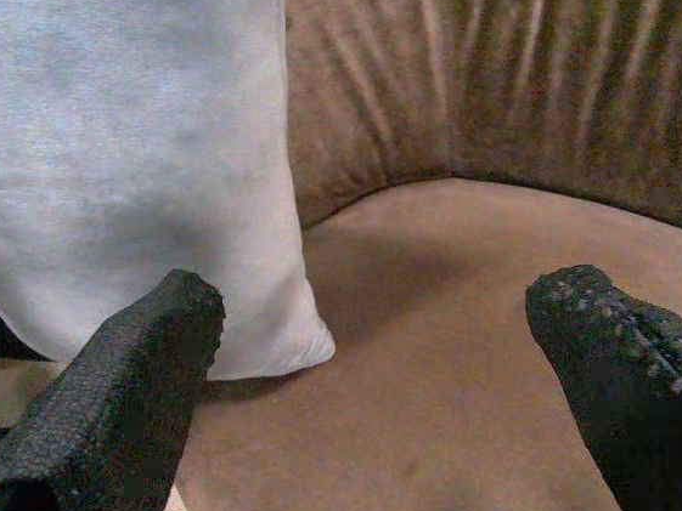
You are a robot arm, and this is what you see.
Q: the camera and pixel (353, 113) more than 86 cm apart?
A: Nope.
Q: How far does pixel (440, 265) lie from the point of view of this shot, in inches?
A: Around 19.2 in.
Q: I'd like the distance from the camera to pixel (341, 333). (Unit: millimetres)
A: Around 443 mm.
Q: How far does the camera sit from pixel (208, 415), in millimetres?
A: Around 423 mm.
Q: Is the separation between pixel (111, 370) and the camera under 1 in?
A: Nope.
